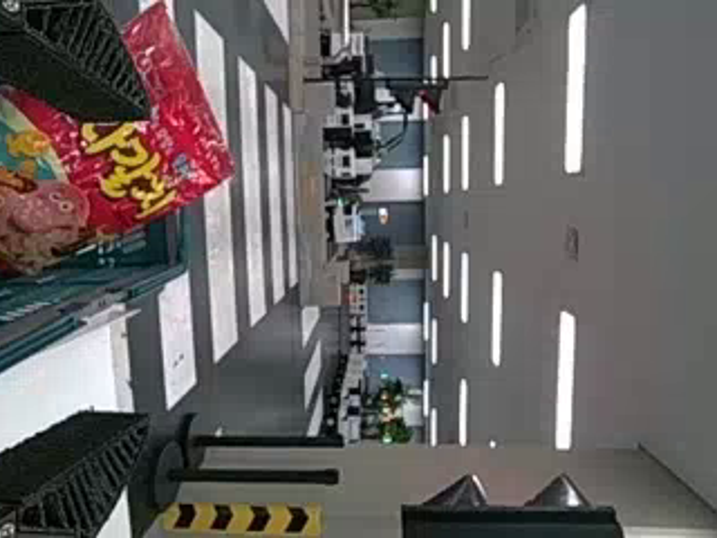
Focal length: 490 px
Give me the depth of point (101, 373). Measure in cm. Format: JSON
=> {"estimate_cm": 60.0}
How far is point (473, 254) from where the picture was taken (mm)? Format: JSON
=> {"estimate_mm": 8137}
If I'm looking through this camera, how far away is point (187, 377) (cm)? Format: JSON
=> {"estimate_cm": 273.9}
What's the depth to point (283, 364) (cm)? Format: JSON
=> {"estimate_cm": 554.9}
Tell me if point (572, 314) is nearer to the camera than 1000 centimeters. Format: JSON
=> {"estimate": true}
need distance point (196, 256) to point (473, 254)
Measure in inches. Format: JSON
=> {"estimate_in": 235.1}
